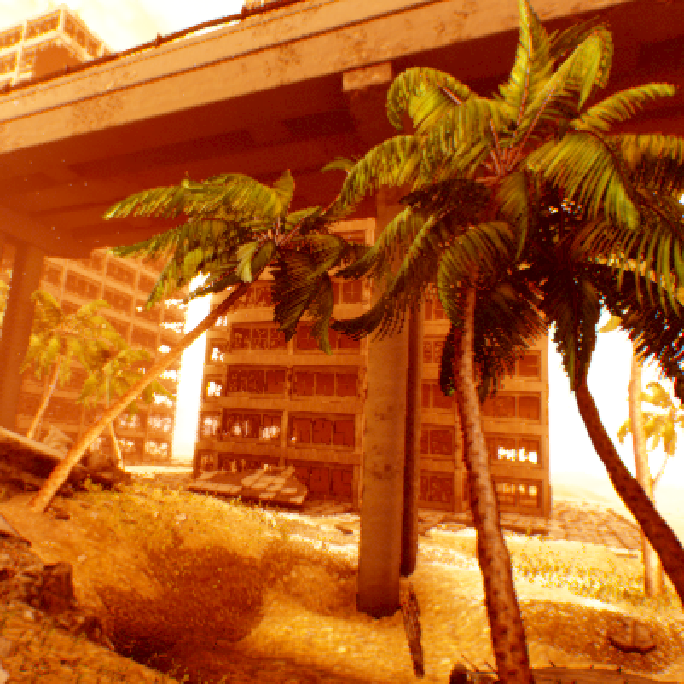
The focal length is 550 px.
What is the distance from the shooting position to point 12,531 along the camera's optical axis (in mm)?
11690

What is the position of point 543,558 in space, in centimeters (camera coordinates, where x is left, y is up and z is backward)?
(-829, -916, -2462)

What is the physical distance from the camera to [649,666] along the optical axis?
51.9 feet

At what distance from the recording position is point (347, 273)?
13.7 metres

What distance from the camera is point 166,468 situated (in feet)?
172

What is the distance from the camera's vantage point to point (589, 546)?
27.7 metres

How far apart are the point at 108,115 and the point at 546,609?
24134 mm

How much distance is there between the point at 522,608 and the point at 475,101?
1500cm

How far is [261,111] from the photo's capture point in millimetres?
20693

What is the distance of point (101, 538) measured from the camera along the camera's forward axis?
14833mm

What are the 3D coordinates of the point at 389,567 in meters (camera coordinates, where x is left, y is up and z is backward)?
(-1.44, -7.41, -18.44)

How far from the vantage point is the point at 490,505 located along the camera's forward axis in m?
8.15

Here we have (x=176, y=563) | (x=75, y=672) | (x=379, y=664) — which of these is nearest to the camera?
(x=75, y=672)

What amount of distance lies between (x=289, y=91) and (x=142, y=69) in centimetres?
685

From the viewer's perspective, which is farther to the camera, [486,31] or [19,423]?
[19,423]

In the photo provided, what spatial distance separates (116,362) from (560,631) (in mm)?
24064

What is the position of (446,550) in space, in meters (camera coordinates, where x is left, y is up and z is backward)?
(-4.28, -8.94, -24.43)

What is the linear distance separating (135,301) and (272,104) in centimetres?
4249

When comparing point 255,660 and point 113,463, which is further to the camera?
point 113,463

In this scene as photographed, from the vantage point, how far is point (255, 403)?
36126 mm

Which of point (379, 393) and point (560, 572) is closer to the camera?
point (379, 393)

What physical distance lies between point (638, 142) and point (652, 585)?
15589 millimetres

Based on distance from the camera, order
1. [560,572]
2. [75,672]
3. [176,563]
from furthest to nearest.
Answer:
[560,572], [176,563], [75,672]
